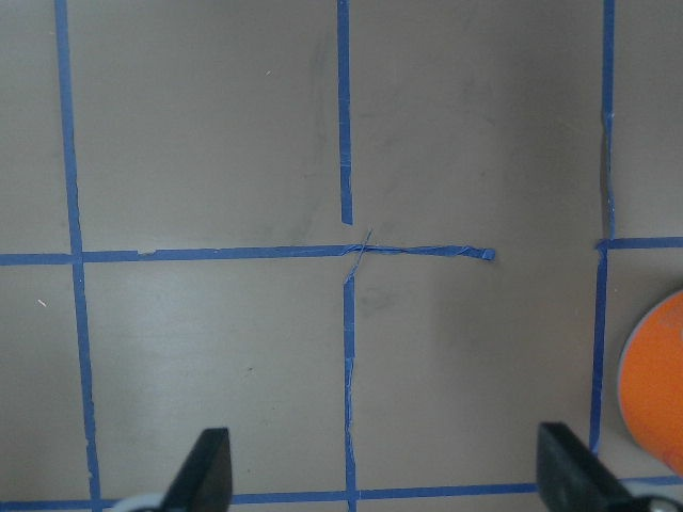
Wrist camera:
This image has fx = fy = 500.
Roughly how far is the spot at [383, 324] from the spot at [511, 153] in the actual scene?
About 194 mm

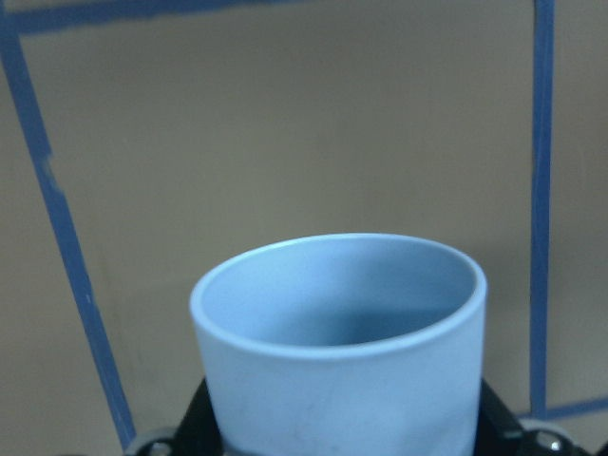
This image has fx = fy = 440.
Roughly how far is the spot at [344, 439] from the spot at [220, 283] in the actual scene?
About 73 mm

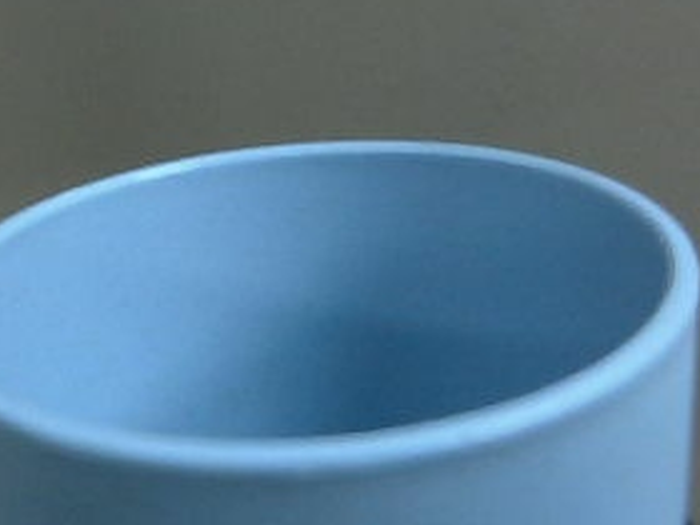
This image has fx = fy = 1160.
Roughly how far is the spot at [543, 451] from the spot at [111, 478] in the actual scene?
About 44 mm

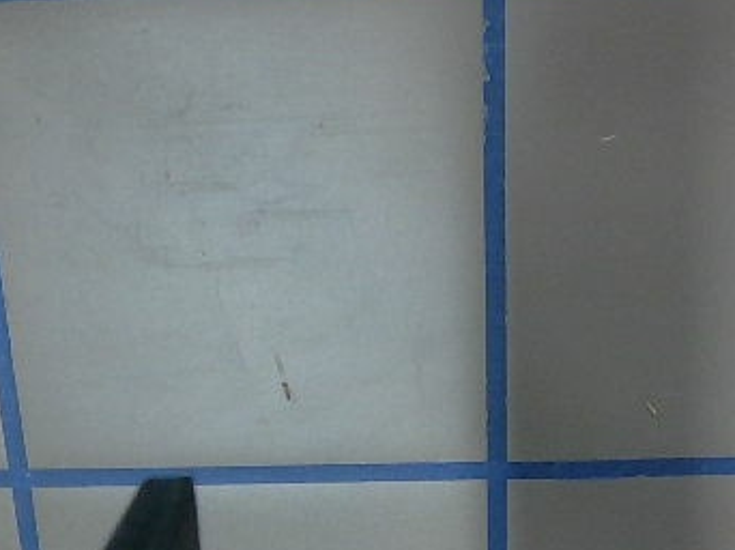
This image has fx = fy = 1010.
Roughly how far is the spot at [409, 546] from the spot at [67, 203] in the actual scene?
About 237 mm

